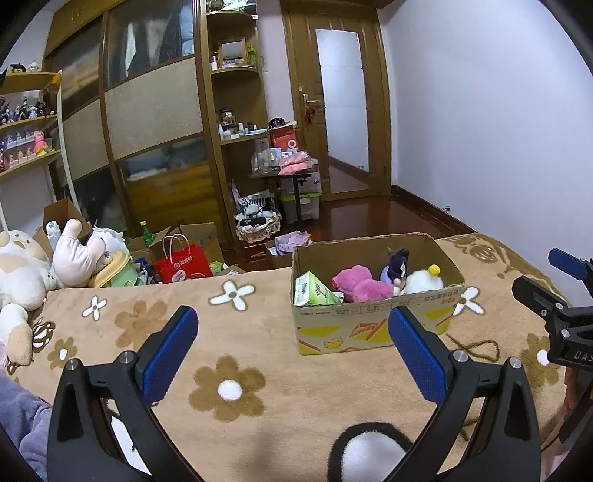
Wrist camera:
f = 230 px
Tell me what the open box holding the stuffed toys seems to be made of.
Cardboard

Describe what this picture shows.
A gripper's black and blue jaws reach over a bed with a flower-patterned cover, where an open box of soft toys sits in a cluttered bedroom.

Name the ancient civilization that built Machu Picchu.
The Inca

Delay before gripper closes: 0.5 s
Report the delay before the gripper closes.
0.5 s

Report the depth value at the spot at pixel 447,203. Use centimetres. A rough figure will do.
144 cm

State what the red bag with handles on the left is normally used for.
It is used for carrying shopping or gifts.

